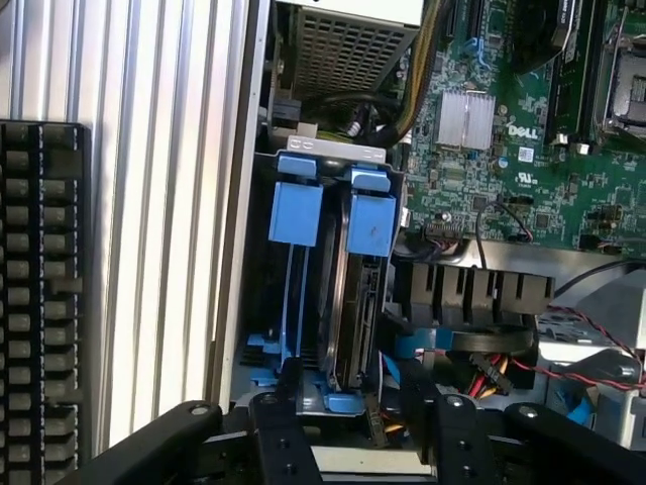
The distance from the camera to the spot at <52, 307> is 286 millimeters.
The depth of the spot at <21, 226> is 279 millimeters.
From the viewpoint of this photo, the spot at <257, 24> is 158 millimeters away.
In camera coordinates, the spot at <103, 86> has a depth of 315 millimeters.
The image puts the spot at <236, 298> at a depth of 162 millimeters.
